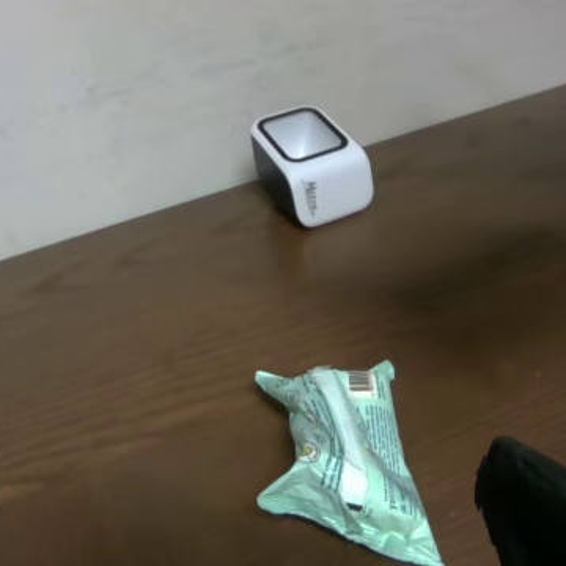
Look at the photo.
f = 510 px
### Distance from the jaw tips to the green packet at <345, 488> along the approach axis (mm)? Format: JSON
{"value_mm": 95}

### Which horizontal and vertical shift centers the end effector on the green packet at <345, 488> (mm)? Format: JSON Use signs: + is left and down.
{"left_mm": -52, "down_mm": 112}

